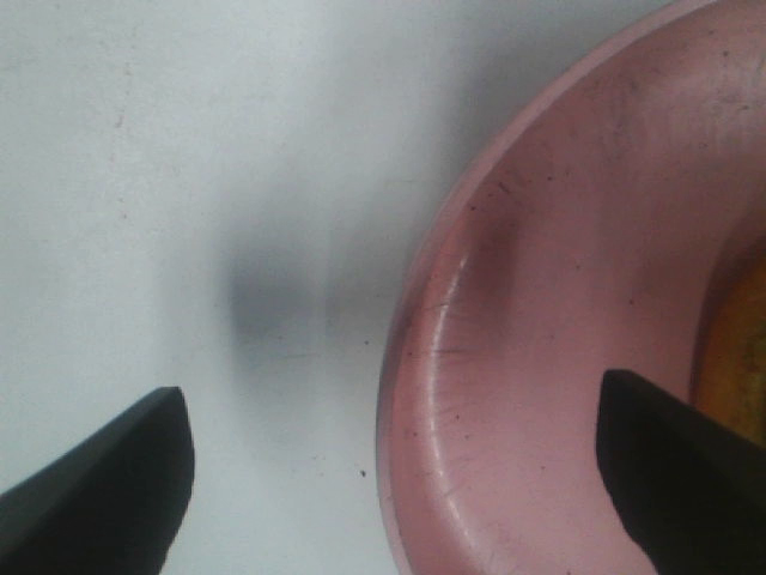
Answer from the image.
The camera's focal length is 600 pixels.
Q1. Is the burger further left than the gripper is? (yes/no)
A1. no

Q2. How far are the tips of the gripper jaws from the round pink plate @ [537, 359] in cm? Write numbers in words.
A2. six centimetres

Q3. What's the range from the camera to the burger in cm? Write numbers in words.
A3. fifteen centimetres

